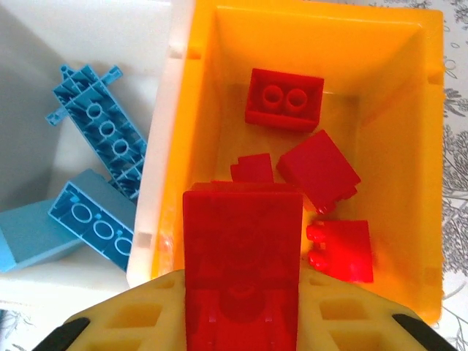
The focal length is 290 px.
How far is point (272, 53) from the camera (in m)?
0.16
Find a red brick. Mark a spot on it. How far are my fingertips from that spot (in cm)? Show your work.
Where the fingertips would meet: pixel (239, 284), depth ≈ 9.3 cm
Red brick: pixel (243, 249), depth ≈ 7.3 cm
Forward = object depth - fingertip depth = 7.3 - 9.3 = -2.0 cm
Right of the fingertips ≈ 0.1 cm
Down from the fingertips ≈ -1.6 cm
Distance = √(forward² + right² + down²) = √((-2.0)² + 0.1² + (-1.6)²) = 2.6 cm
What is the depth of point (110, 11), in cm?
14.9
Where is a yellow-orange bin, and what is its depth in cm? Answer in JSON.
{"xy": [409, 110], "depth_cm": 13.7}
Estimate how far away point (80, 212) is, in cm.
16.9
